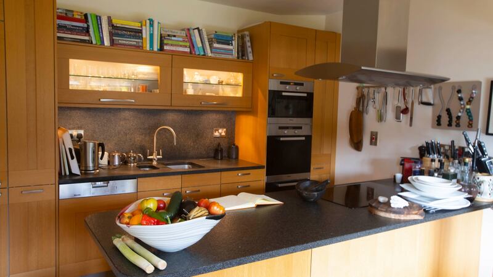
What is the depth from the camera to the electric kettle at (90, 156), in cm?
323.8
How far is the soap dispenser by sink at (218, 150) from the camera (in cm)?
430.5
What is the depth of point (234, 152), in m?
4.37
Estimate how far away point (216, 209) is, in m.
1.62
